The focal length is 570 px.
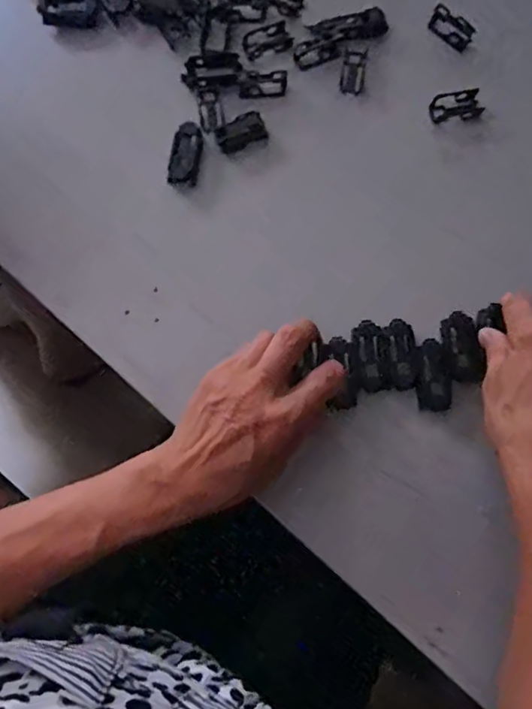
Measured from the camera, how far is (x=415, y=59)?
18.48 inches

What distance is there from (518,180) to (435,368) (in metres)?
0.172

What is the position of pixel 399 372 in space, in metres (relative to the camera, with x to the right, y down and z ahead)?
(0.096, 0.013, 0.409)

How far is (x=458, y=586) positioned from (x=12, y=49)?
534 millimetres

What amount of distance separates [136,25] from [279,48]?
4.77 inches

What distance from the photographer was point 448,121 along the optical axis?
459 millimetres

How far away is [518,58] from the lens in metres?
0.465

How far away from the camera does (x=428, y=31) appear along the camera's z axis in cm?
47.9

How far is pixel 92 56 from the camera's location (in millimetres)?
471

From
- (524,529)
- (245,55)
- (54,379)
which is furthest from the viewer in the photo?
(54,379)

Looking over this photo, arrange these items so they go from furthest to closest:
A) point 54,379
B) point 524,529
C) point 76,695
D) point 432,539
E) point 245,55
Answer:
point 54,379, point 245,55, point 432,539, point 524,529, point 76,695

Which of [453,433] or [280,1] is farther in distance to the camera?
[280,1]

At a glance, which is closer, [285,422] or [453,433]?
[285,422]

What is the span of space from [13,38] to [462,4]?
0.378 meters

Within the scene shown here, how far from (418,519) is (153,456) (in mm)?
187

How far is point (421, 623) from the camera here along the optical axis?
0.378 metres

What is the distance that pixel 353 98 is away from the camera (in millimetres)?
465

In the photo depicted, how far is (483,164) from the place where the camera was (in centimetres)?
45.4

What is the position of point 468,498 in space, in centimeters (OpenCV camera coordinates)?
(13.9, 9.8, 38.9)

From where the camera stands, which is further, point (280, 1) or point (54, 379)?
point (54, 379)

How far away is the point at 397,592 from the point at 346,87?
15.35 inches

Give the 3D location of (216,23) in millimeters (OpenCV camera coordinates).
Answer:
(-42, -276, 473)

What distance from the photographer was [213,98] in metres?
0.461
